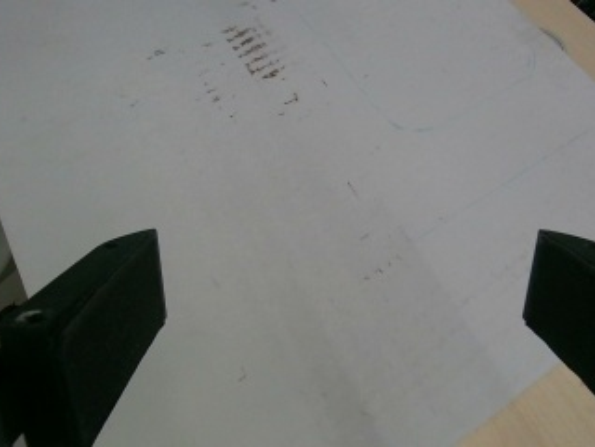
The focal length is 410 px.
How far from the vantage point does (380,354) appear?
0.874ft

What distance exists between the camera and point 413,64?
368 millimetres

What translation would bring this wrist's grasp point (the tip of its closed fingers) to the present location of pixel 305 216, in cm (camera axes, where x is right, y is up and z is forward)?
(-0.5, 1.1, 19.2)

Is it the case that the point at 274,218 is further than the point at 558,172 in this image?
No

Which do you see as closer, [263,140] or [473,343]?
[473,343]

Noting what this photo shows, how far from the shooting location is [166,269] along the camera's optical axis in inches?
11.20

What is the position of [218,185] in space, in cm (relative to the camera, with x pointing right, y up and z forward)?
(-6.0, 2.9, 31.1)

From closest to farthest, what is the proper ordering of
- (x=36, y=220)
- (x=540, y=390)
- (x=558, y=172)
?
(x=540, y=390) < (x=36, y=220) < (x=558, y=172)

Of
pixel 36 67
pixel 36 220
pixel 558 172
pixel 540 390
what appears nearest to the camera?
pixel 540 390

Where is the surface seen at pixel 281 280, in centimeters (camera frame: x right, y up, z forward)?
(-1.1, -4.0, 28.4)

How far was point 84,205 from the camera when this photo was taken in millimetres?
301

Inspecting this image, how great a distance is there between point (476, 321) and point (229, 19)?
33.7 cm

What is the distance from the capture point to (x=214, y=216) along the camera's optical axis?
0.988ft

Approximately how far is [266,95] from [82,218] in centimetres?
17.5

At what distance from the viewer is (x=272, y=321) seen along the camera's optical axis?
273mm

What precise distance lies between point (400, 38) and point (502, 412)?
324 millimetres

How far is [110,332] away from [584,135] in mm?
404

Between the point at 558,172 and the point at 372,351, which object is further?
the point at 558,172

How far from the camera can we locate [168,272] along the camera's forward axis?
283 millimetres

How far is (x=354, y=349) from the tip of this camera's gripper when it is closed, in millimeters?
175

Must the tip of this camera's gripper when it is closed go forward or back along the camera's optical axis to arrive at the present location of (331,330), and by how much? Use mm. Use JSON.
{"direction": "forward", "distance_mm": 160}

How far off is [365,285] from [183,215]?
14.2 cm

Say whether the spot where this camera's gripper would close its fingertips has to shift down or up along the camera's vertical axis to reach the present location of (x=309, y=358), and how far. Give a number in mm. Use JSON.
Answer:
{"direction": "down", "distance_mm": 82}

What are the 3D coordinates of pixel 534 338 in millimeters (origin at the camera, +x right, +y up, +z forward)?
(164, -79, 275)

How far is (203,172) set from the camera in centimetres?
31.5

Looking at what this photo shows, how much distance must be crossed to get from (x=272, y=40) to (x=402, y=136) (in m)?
0.152

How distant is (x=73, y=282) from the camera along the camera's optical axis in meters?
0.073
